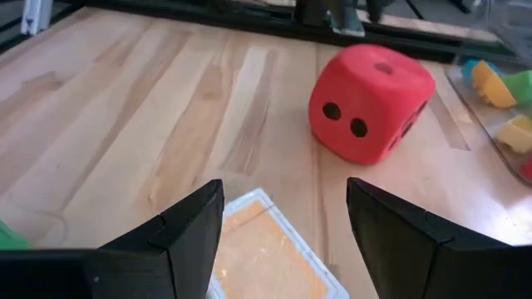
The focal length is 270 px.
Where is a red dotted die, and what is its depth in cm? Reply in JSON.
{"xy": [370, 100], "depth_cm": 20.6}
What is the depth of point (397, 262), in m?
0.080
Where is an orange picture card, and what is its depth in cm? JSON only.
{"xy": [258, 257], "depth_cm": 16.5}
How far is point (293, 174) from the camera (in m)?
0.237
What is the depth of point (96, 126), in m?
0.252
